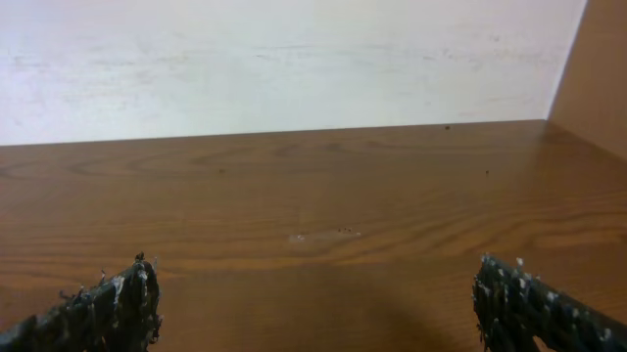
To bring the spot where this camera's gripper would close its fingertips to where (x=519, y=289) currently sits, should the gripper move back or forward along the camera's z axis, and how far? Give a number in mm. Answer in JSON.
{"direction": "back", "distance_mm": 20}

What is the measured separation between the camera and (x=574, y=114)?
0.60m

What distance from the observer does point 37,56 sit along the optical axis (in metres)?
0.51

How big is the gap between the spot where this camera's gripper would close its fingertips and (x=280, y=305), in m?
0.21

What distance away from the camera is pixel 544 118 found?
2.168 ft

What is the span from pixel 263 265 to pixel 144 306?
24.1 centimetres

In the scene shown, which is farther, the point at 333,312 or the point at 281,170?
the point at 281,170

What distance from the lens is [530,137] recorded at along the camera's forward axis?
1.926 ft

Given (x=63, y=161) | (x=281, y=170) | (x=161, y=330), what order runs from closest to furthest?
(x=161, y=330) → (x=281, y=170) → (x=63, y=161)

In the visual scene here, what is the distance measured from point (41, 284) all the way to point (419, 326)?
356 mm

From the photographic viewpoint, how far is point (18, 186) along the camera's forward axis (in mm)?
459

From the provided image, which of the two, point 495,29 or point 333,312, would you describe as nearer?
point 333,312

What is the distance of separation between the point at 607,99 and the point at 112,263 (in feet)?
2.53

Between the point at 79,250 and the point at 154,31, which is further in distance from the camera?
the point at 154,31

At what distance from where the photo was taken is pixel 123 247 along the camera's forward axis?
0.35 metres

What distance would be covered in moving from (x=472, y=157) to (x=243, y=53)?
1.387 ft

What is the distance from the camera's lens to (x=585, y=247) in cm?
33.9

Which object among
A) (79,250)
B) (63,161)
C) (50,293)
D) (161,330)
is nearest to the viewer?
(161,330)

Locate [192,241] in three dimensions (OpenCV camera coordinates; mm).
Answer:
(-133, 75, 357)

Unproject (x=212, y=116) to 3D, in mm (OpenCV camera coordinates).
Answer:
(-184, -107, 593)

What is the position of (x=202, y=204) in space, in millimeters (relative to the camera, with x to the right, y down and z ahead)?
(-142, 40, 417)

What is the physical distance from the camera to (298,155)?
0.53 meters

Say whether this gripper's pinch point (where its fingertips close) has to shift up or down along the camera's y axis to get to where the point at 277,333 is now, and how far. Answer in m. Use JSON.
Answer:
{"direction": "down", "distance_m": 0.096}

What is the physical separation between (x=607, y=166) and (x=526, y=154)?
0.11 meters

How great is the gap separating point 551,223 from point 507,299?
384 millimetres

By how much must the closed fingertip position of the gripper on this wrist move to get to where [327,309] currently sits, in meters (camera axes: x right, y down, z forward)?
(0.015, 0.084, 0.184)

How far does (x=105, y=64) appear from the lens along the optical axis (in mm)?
529
